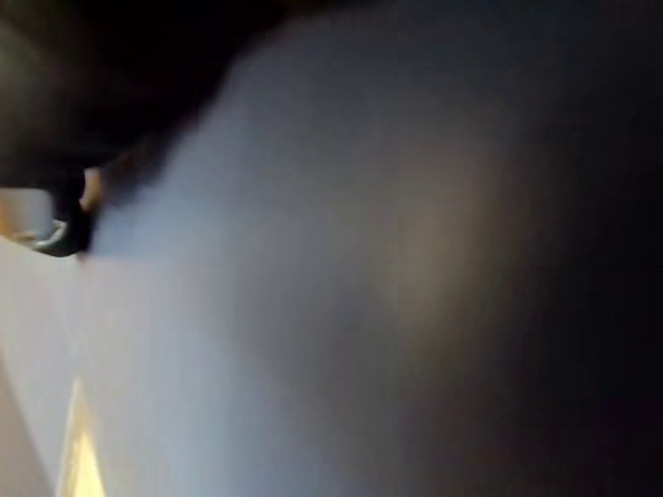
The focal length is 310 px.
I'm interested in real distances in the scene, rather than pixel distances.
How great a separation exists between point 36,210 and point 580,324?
13.8 cm

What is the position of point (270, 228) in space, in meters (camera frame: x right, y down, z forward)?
(-0.016, -0.010, 0.095)

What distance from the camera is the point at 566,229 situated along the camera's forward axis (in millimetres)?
56

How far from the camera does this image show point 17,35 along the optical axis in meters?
0.064

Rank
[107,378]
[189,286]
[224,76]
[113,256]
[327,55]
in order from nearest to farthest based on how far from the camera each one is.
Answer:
[327,55] → [224,76] → [189,286] → [113,256] → [107,378]

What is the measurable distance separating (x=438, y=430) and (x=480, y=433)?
0.036 ft

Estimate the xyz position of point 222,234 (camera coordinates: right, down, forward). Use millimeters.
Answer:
(-33, -8, 102)

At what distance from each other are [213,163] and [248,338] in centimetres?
5.8

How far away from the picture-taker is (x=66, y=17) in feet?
0.205

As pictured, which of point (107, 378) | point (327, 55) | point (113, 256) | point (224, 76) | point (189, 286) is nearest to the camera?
point (327, 55)

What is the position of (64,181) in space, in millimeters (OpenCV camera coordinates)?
(-72, -22, 87)

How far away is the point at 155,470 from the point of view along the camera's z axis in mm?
156

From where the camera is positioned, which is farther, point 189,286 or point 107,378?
point 107,378

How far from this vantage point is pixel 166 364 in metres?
0.118

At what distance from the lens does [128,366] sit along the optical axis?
171 mm

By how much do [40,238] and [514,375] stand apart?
0.132 m

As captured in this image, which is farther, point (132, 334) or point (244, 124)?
point (132, 334)

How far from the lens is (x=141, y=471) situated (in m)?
0.163

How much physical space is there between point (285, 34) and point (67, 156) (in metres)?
0.085

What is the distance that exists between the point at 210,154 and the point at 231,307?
0.050 metres

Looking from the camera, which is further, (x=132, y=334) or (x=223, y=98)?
(x=132, y=334)

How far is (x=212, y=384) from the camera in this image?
0.348 feet

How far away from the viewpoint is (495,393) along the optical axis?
73 millimetres
